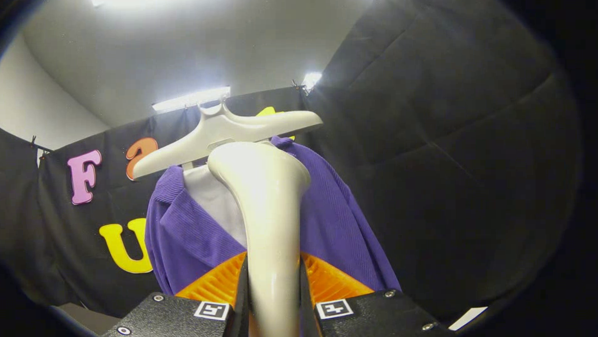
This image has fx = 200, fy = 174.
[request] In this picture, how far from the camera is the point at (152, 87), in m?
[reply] approx. 1.904 m
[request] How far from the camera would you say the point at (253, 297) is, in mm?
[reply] approx. 91 mm
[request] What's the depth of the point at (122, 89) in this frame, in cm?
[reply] approx. 158.2 cm
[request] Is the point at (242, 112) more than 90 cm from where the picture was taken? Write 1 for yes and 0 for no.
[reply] 1
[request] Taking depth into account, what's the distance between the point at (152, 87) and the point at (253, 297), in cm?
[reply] approx. 284.6 cm
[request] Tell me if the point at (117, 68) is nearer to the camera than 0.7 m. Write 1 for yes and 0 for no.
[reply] 0
